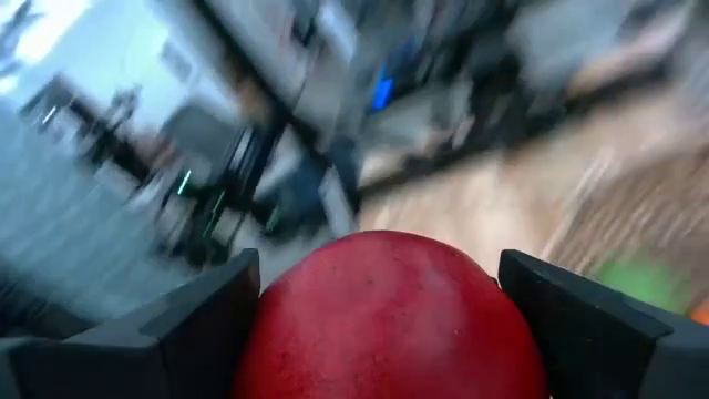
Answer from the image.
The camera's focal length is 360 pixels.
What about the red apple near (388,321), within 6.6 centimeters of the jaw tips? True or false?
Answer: true
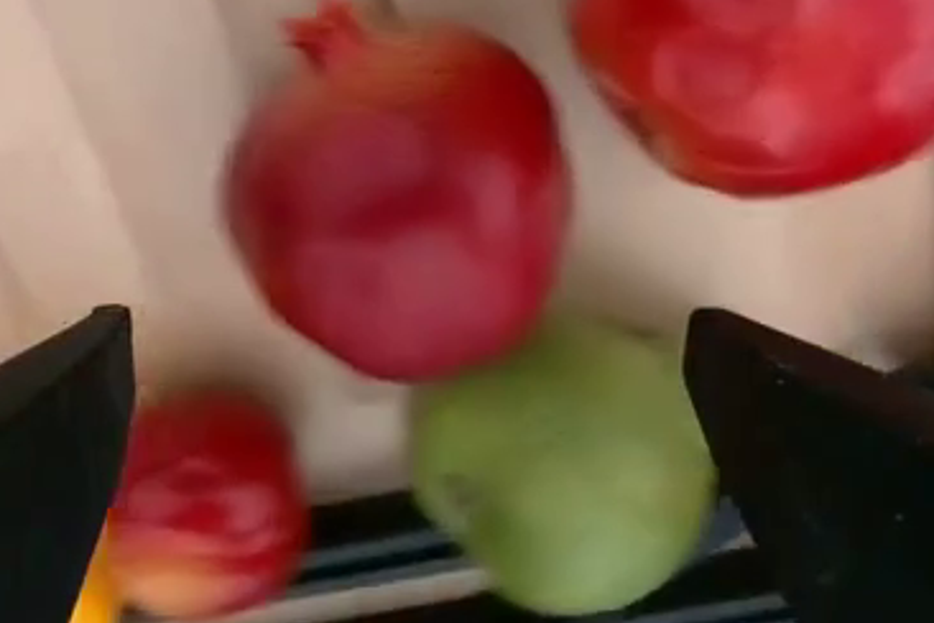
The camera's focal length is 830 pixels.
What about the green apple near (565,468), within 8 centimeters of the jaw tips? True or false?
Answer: false
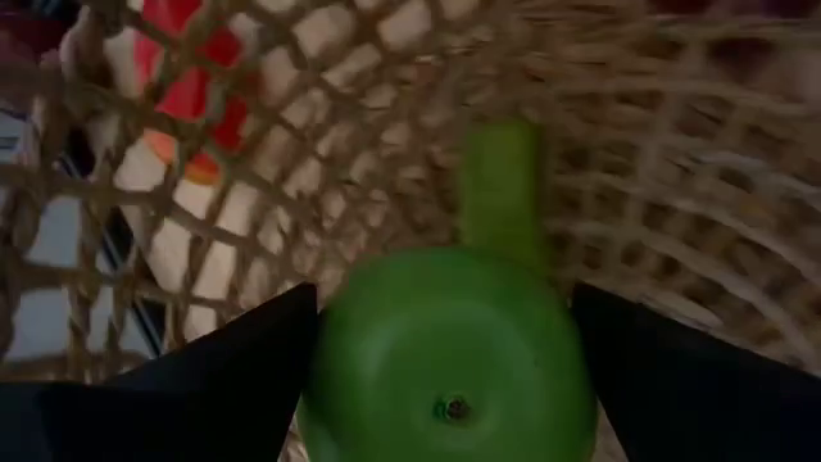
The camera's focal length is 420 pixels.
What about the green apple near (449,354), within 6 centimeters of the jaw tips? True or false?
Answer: true
